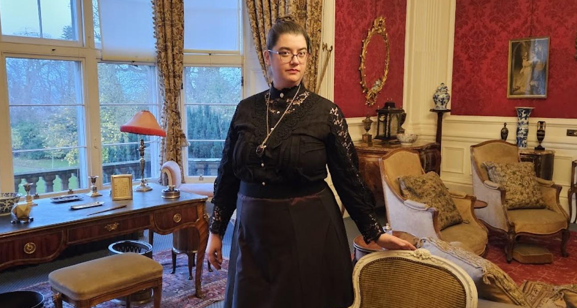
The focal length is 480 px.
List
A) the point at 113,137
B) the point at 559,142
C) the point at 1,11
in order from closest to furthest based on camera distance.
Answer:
the point at 1,11
the point at 113,137
the point at 559,142

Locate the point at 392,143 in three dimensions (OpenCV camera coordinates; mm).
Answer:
(1210, -117, 5564)

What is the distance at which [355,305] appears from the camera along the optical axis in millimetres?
1687

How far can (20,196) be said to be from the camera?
283 cm

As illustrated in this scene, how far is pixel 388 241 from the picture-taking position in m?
1.67

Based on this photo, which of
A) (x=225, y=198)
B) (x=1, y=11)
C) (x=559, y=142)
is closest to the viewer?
(x=225, y=198)

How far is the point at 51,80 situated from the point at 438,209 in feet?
10.9

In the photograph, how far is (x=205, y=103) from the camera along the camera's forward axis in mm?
4940

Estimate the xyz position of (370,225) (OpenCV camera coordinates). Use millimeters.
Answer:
(296, 258, 1734)

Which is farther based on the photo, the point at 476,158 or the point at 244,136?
the point at 476,158

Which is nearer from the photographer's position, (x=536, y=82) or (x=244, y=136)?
(x=244, y=136)

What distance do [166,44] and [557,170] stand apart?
454cm

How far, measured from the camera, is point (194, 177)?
16.4ft

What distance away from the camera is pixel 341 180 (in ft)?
5.81

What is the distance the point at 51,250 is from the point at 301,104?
1.73 metres

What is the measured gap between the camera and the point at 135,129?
3234 millimetres

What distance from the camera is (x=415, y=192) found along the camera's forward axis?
12.2ft

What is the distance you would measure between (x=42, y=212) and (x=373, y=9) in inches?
169

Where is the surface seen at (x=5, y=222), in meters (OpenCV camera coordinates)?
(-1.52, 0.37, 2.63)

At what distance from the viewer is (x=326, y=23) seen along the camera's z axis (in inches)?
201

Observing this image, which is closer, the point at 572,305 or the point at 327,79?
the point at 572,305

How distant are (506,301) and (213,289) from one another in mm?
2228

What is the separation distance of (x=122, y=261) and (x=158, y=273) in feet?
0.69
